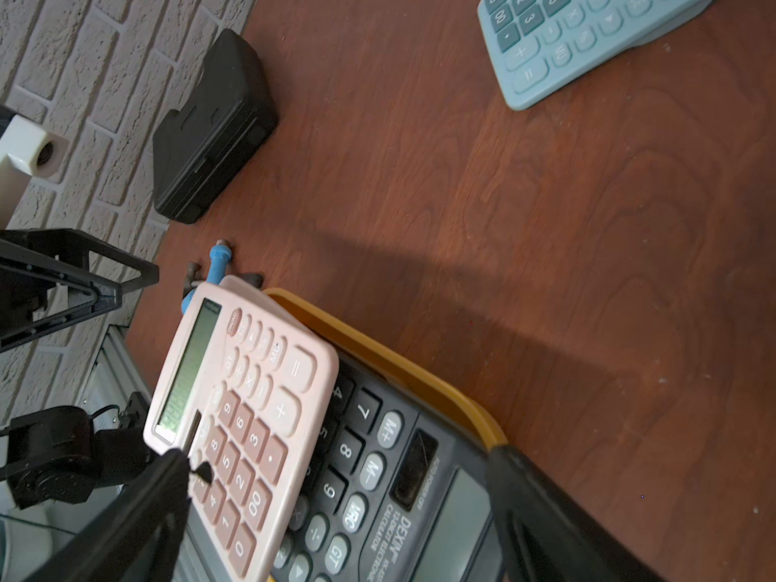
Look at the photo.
To center on the black calculator near (391, 519), the arm must translate right.
In end-effector coordinates, the vertical delta from the gripper's pointing axis to the black calculator near (391, 519) is 79 mm down.
